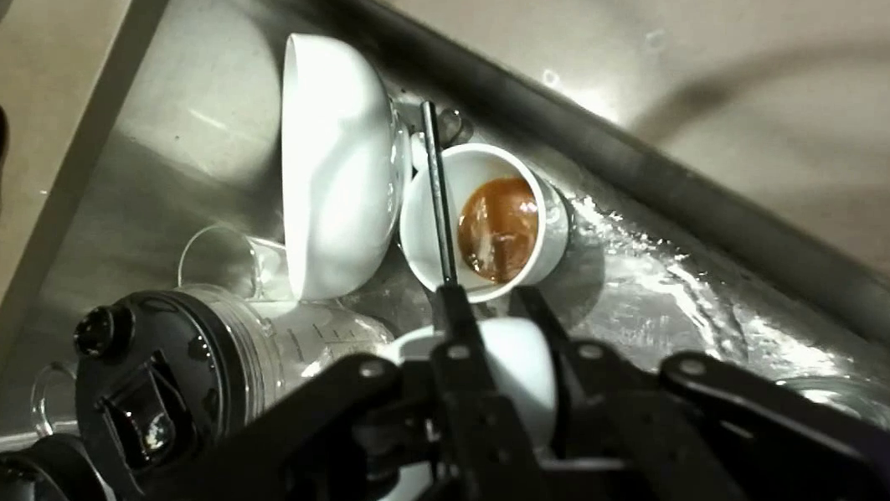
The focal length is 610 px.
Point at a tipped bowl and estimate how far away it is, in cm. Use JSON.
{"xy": [342, 170], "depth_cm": 31.9}
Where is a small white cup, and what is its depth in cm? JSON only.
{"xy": [496, 228], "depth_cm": 38.9}
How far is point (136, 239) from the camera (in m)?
0.417
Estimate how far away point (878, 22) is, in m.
0.154
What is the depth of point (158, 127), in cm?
37.9
